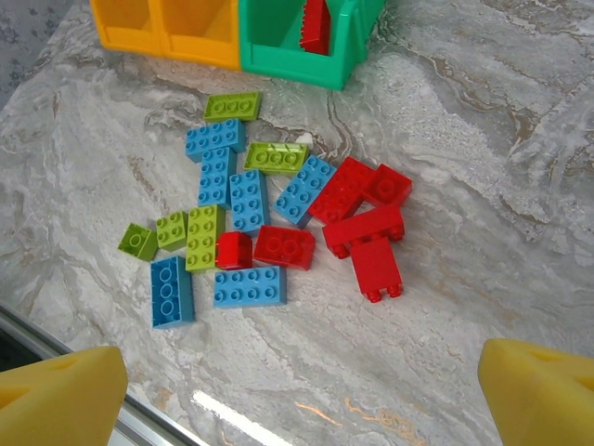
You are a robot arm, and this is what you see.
- how wide the loose lego at (249, 201) is?
A. 66 mm
B. 35 mm
C. 127 mm
D. 18 mm
- B
- How far does the loose lego at (249, 201) extend at its longest?
A. 31 mm
B. 15 mm
C. 7 mm
D. 64 mm
- D
- Camera distance of the table at (483, 186)?
A. 305 mm
B. 175 mm
- A
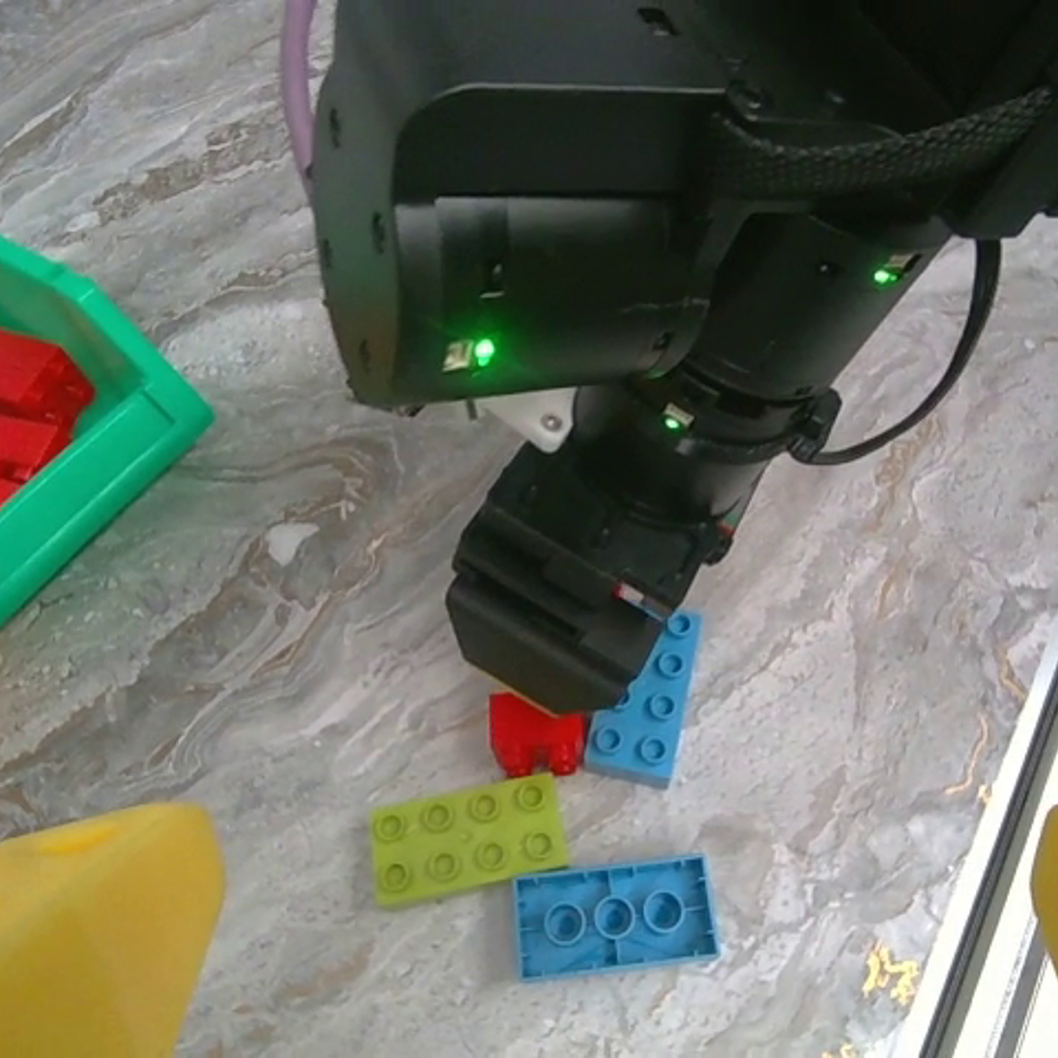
- How far does the blue brick at (613, 913) extend at its longest?
A. 258 mm
B. 128 mm
C. 521 mm
D. 63 mm
- D
- Camera distance of the blue brick at (613, 913)?
A. 279 mm
B. 584 mm
- A
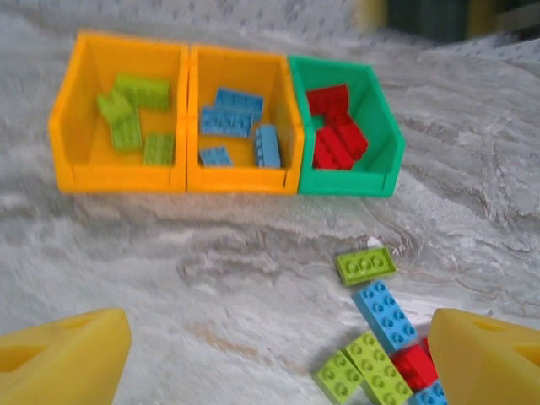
- Camera distance of the green brick at (364, 264)?
A. 367 mm
B. 744 mm
- A
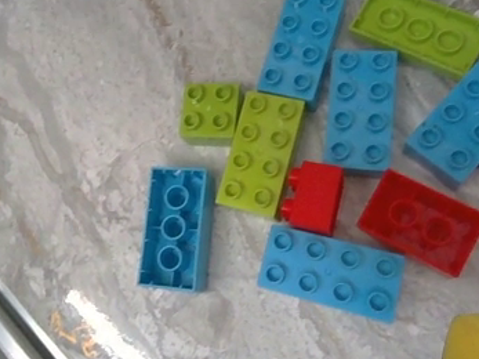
- Camera distance of the longer lime brick at (268, 152)?
A. 463 mm
B. 763 mm
C. 281 mm
D. 171 mm
- C
